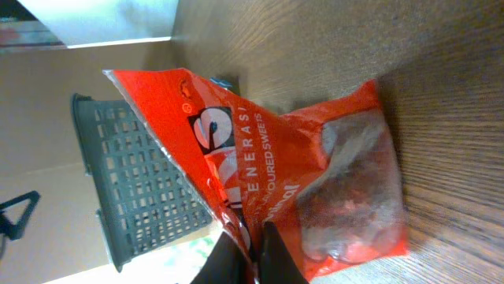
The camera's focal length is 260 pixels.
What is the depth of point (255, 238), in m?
0.076
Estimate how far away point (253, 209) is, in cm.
8.0
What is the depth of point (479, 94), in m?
0.112
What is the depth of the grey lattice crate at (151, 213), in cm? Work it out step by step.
Real size ~ 37.9 cm
Edge pixels: (86, 97), (163, 243)
Apparent size = sqrt((163 - 86)**2 + (243 - 97)**2) = 165 px
Distance = focal length * real size / apparent size = 260 * 37.9 / 165 = 59.7 cm
